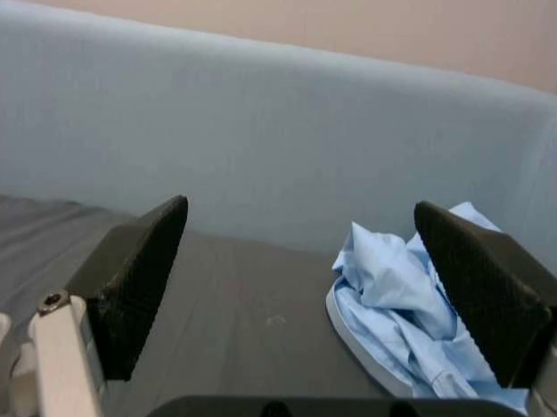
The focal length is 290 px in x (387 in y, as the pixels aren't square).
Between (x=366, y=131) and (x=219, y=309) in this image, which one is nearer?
(x=219, y=309)

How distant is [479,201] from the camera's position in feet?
2.39

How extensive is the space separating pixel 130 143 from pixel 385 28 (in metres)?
0.72

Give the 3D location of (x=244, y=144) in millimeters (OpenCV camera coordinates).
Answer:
(-85, -119, 723)

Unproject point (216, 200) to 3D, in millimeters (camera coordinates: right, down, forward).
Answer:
(-163, -16, 754)

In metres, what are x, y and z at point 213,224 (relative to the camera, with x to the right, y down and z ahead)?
(-0.173, 0.031, 0.766)

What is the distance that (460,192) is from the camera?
28.56 inches

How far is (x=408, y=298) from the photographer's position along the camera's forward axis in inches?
16.32

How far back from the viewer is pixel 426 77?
694 mm

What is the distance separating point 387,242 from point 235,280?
27.6cm

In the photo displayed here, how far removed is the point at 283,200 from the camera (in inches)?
29.43

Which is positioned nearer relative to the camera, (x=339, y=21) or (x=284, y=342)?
(x=284, y=342)

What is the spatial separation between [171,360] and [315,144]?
1.619ft

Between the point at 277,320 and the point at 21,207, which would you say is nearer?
the point at 277,320

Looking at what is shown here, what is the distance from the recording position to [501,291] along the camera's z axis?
0.08 metres

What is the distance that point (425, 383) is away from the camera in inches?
14.62

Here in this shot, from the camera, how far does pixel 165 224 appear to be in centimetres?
10.6

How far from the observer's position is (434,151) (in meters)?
0.71

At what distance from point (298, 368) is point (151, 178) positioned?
21.66 inches

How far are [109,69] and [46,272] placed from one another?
0.41 meters
